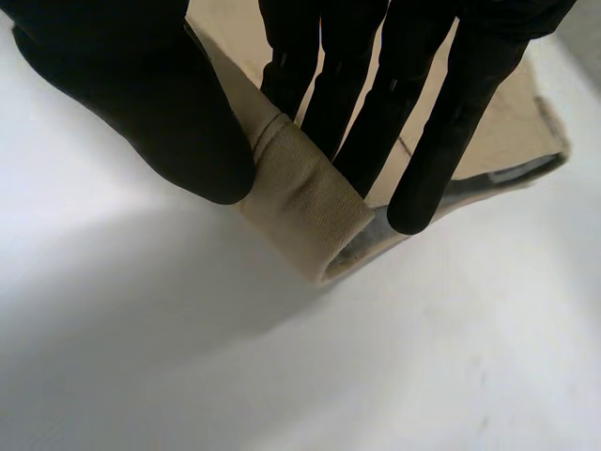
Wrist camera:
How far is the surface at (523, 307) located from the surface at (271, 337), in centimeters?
Somewhere around 20.6 cm.

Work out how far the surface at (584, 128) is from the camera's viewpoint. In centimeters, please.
It's about 49.3 cm away.

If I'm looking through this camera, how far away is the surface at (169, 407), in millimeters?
Around 151 mm.

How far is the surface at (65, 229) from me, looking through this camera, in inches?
6.3 in from the camera.

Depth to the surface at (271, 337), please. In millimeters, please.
I'd estimate 182 mm.

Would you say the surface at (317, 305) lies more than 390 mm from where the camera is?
No.

